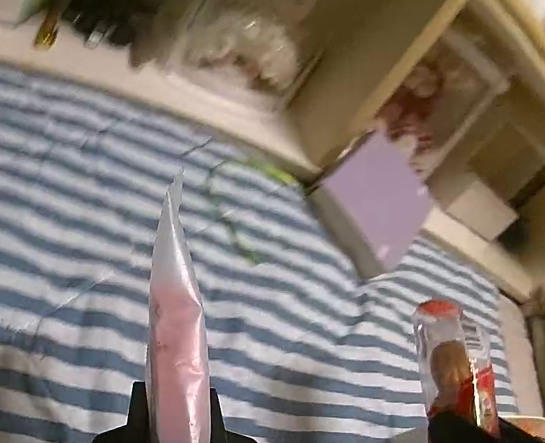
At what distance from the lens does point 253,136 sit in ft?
1.295

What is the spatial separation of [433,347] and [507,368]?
39.1cm

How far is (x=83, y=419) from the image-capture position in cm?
16.7

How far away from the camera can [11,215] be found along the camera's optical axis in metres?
0.206

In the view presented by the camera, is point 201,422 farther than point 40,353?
No

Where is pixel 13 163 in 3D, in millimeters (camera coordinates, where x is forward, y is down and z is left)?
(226, -40, 151)

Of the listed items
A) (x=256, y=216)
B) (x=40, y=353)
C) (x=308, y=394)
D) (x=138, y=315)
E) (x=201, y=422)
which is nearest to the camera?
(x=201, y=422)

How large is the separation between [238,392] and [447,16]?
325 millimetres

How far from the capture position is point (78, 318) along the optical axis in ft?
0.644

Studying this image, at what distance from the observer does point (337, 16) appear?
390 millimetres

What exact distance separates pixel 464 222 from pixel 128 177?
521 millimetres

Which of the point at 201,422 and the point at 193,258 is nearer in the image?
the point at 201,422

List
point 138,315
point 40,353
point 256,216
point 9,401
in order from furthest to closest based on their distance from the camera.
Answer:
point 256,216 > point 138,315 > point 40,353 > point 9,401

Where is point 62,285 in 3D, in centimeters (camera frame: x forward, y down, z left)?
(20.2, 3.1, 10.6)

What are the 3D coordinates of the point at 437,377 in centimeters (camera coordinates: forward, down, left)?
(17.7, 6.5, -7.7)

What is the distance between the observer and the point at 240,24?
14.53 inches

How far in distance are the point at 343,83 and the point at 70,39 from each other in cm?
25.3

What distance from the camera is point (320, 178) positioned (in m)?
0.397

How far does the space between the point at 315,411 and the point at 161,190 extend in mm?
175

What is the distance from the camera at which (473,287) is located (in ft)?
1.634

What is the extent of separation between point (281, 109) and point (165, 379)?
0.391 metres

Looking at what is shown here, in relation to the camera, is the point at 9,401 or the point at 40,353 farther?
the point at 40,353

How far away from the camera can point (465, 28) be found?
39.8 centimetres
